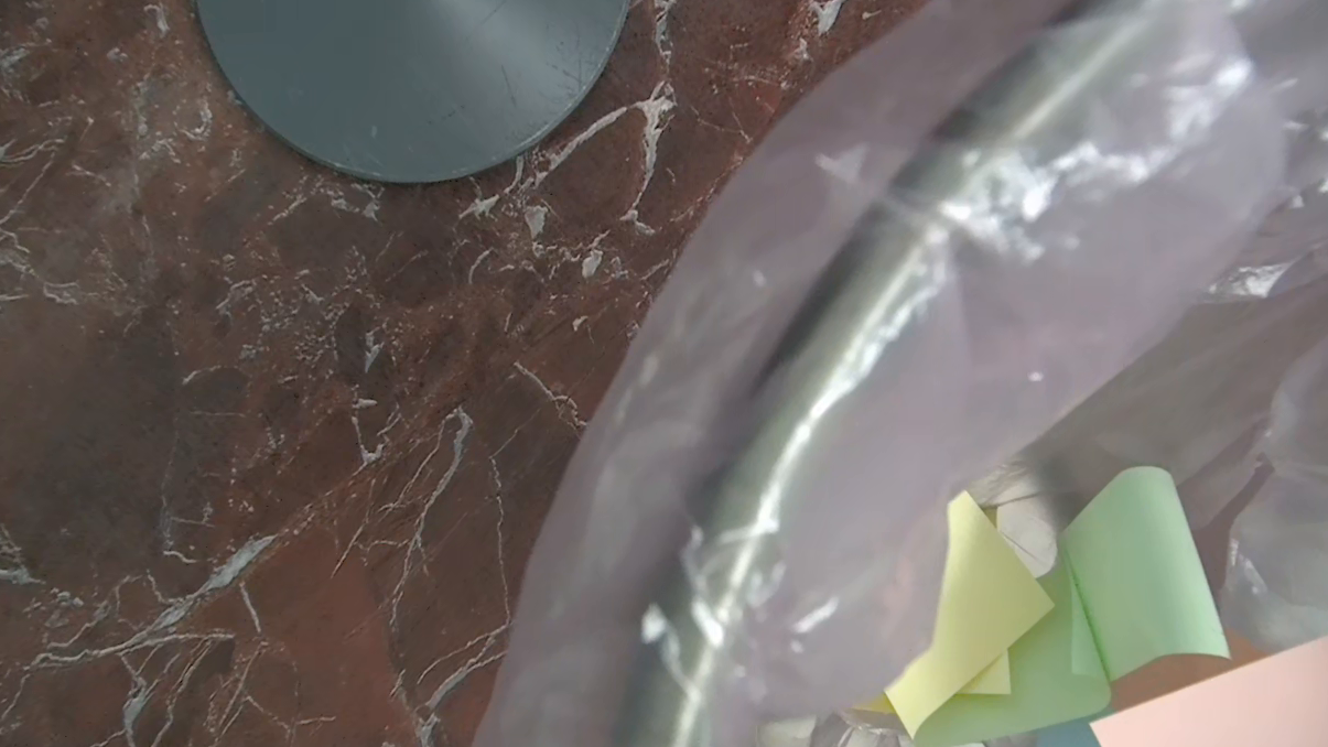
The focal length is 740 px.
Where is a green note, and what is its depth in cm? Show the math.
Location: (1126, 543)
Opposite edges: (1107, 486), (1166, 654)
Size in pixels = sqrt((1166 - 1107)^2 + (654 - 486)^2) = 178 px
Real size ≈ 4.8 cm
Depth = focal length * real size / size in pixels = 740 * 4.8 / 178 = 20.0 cm
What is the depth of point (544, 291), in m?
0.336
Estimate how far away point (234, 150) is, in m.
0.340
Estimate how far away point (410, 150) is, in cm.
32.9
